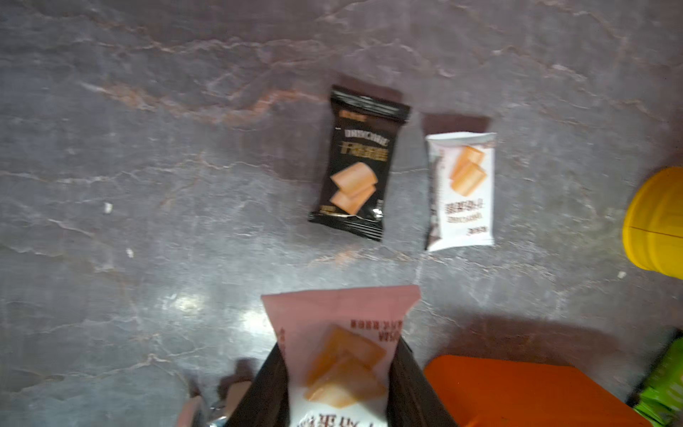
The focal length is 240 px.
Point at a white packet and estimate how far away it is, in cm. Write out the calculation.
Position in the image: (461, 152)
Edges: (460, 132), (461, 246)
Span in the image = sqrt((461 - 460)**2 + (246 - 132)**2) = 114 px
Actual span ~ 7.7 cm
Distance = focal length * actual span / span in the image = 240 * 7.7 / 114 = 16.2 cm
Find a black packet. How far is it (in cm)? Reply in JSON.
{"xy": [368, 117], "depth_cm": 15.0}
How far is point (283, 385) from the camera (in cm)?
7.1
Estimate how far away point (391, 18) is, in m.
0.158
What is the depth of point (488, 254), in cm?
20.1
